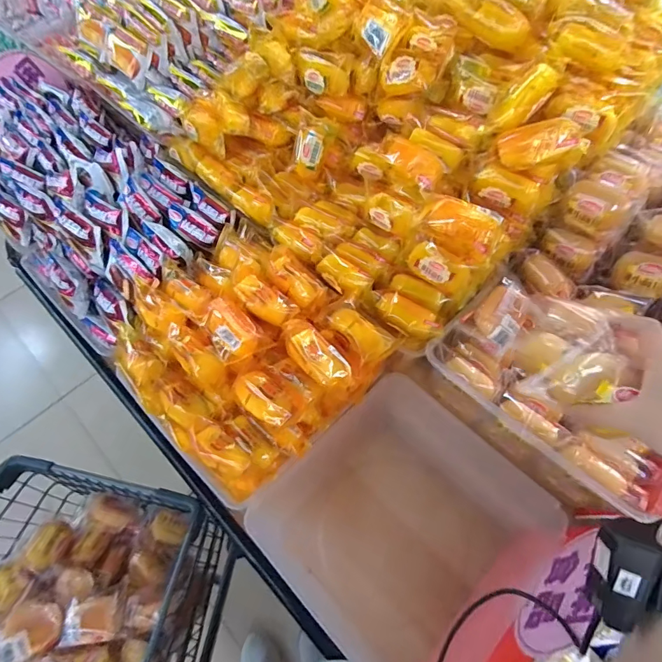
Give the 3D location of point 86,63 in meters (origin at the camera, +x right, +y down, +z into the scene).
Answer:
(-0.459, -0.501, 0.789)

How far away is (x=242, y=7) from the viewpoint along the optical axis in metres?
0.773

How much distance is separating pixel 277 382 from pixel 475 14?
0.542 m

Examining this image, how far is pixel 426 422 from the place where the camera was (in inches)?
27.64

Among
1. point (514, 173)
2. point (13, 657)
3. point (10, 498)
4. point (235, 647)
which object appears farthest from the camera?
point (235, 647)

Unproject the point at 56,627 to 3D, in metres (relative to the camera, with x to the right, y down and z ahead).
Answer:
(-0.403, 0.436, 0.618)

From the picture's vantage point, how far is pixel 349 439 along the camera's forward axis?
707 millimetres

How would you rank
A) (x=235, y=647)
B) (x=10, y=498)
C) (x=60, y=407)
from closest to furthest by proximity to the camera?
(x=10, y=498)
(x=235, y=647)
(x=60, y=407)

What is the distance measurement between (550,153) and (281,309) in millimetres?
363

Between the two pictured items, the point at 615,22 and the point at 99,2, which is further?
the point at 99,2

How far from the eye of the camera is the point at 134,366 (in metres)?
0.575

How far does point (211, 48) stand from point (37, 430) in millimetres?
1339

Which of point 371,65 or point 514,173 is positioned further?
point 371,65

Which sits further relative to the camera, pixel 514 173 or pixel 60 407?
pixel 60 407

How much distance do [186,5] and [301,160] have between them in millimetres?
432

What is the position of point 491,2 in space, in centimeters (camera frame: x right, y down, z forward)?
(20.8, -42.6, 54.5)

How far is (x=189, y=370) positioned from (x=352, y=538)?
1.267 feet

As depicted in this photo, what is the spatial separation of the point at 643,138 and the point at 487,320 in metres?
0.332

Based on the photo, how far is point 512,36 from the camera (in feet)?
1.742

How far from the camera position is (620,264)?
0.568 meters

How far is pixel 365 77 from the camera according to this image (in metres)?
0.631

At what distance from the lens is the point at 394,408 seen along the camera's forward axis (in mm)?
714

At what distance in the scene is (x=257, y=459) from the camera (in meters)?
0.518
